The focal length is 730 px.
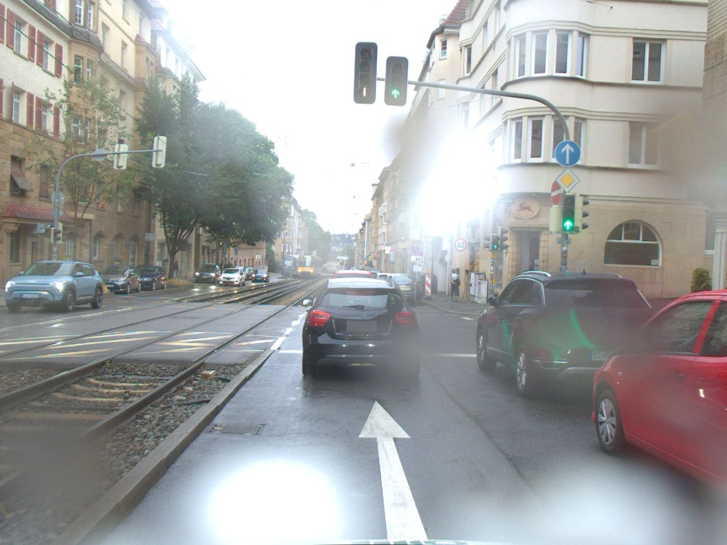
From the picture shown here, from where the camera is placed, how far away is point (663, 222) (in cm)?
2926

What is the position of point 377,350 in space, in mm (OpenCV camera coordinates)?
(195, 1034, 10193)

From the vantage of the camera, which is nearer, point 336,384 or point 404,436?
point 404,436

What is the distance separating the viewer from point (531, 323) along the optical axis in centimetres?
910

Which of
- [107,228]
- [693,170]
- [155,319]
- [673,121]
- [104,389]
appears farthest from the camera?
[107,228]

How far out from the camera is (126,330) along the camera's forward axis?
16761mm

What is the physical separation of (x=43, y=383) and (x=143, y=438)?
2.97 m

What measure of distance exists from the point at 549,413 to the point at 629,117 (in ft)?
77.8

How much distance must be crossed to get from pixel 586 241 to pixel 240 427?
79.1ft

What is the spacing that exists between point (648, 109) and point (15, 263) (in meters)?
29.8

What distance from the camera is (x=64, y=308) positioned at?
2320 centimetres

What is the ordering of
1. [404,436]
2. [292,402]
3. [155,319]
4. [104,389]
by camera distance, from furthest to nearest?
[155,319] → [104,389] → [292,402] → [404,436]

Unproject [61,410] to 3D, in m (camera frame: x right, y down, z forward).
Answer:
(-3.44, 1.50, 8.42)

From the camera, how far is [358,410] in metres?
8.24

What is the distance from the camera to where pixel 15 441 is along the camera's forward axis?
7010mm

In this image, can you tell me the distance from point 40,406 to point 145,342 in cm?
579

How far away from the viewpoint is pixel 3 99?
3416 cm

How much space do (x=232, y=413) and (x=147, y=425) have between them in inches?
36.0

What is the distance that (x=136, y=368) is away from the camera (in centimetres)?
1143

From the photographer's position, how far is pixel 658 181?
2925 cm

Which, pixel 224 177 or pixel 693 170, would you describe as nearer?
pixel 693 170

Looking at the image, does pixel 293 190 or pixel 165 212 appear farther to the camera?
pixel 293 190

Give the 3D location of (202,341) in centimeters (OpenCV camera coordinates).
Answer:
(-318, 131, 1451)
